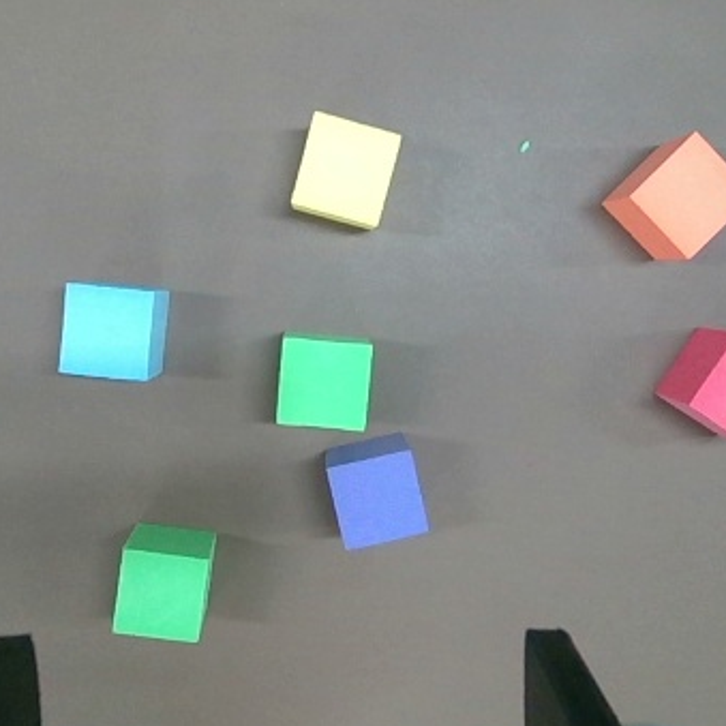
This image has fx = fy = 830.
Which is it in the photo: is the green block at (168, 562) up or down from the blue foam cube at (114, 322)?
down

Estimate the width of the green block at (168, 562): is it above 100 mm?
no

